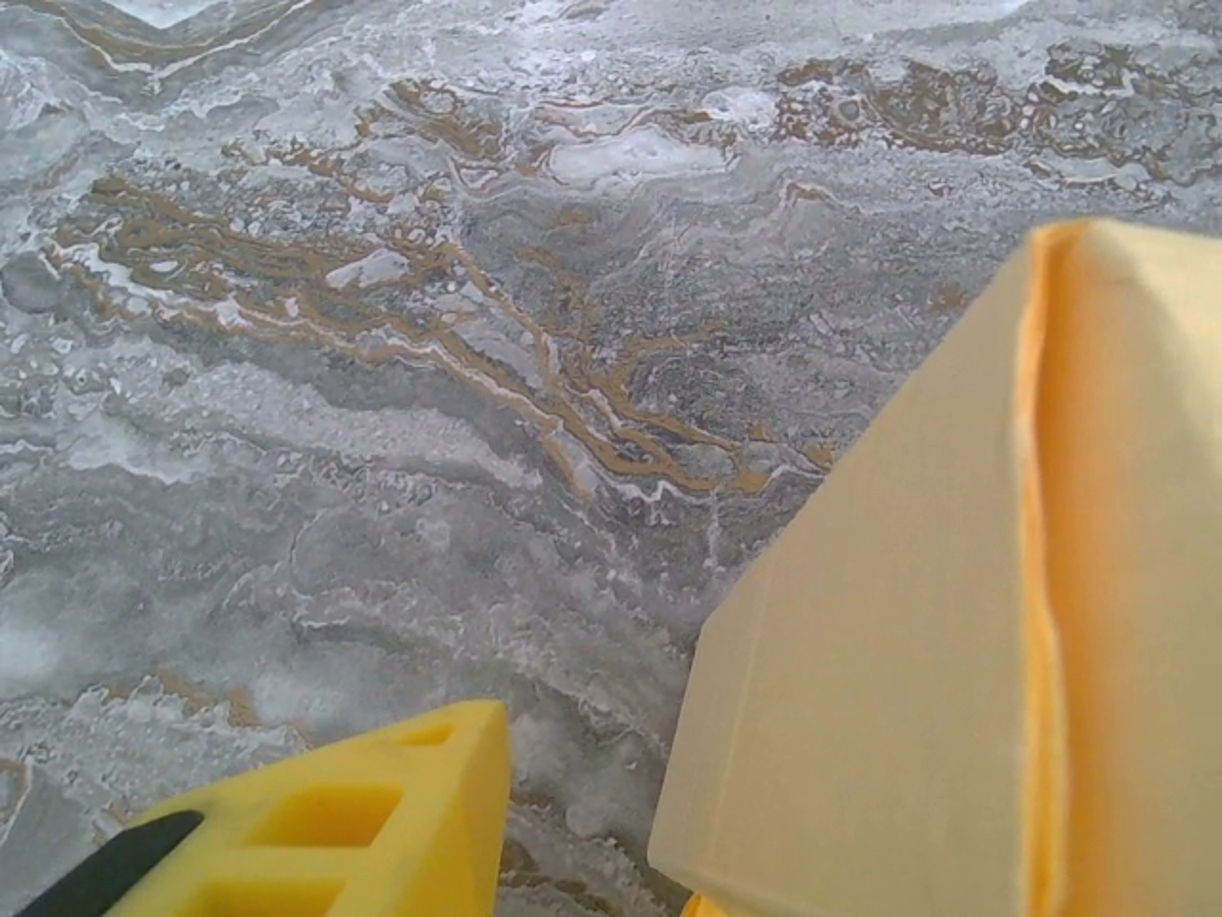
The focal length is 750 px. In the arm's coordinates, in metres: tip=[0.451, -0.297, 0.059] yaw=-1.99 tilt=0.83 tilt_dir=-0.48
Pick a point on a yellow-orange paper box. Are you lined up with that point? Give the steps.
Yellow-orange paper box: pixel (1016, 610)
Where the gripper would land if lowered vertically: (616, 747)
Gap right in the image ~ 0.025 m
Gap up in the image ~ 0.008 m
Image right, in the arm's axes = (cos(yaw), sin(yaw)) = (cos(-1.99), sin(-1.99)) = (-0.407, -0.913)
Image up, in the arm's axes = (-sin(yaw), cos(yaw)) = (0.913, -0.407)
Move = gap right * image right + gap up * image up = 0.025 * (-0.407, -0.913) + 0.008 * (0.913, -0.407) = (-0.003, -0.026) m
Target = tip + move = (0.451, -0.297) + (-0.003, -0.026) = (0.448, -0.323) m
Distance to move = sqrt((-0.003)**2 + (-0.026)**2) = 0.026 m
Lined up (within 0.02 m)? 0.026 >= 0.02, so no
